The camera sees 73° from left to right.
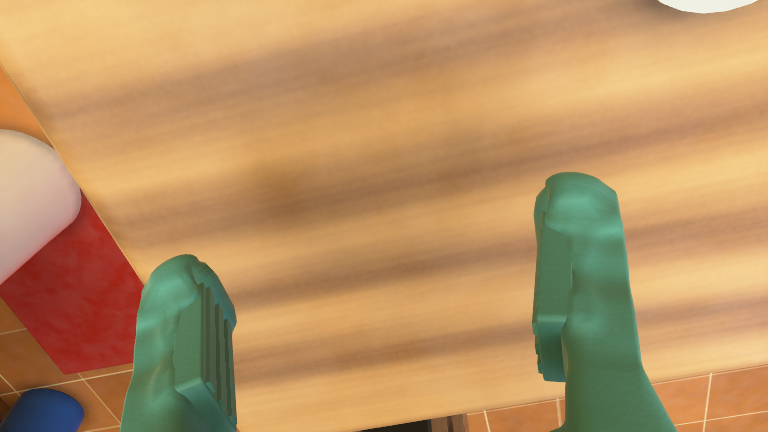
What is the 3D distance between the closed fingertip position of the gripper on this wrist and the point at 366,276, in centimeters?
7.9

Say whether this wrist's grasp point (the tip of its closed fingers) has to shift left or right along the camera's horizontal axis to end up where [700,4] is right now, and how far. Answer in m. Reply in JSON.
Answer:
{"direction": "right", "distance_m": 0.083}

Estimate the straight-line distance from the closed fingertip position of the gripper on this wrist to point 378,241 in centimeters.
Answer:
6.8

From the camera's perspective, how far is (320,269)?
0.649 feet

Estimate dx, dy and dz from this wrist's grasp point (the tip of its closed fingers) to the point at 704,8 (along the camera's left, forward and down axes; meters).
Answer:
(-0.085, 0.012, -0.062)

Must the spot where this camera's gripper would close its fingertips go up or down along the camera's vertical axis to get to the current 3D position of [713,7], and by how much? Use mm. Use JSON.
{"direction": "up", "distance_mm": 62}

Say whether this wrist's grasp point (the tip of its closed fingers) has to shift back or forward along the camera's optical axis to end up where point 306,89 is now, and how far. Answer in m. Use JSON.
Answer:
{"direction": "forward", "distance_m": 0.037}

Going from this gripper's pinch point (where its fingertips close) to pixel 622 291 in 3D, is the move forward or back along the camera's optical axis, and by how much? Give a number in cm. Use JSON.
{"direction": "back", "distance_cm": 3.8}

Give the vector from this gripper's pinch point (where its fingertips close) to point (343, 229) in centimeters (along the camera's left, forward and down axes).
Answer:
(1.3, 6.5, -0.3)

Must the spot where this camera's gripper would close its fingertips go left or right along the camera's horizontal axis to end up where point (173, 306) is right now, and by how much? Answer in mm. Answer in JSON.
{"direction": "left", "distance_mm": 42}

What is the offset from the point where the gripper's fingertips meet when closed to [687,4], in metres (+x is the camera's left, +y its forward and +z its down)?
(-0.080, 0.011, -0.063)

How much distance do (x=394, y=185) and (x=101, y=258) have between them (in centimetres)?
127.9

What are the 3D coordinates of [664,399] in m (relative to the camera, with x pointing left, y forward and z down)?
(-0.845, 1.572, 0.553)

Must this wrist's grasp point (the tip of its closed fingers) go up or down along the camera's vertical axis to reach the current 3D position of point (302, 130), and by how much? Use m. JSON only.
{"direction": "up", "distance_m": 0.036}

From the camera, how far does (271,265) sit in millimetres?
197

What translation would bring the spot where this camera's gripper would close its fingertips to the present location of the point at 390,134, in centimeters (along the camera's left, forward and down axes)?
(-0.4, 4.5, -3.5)

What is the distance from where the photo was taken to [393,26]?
0.15 m

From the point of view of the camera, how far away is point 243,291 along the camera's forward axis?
204 mm

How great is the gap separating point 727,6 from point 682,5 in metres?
0.01
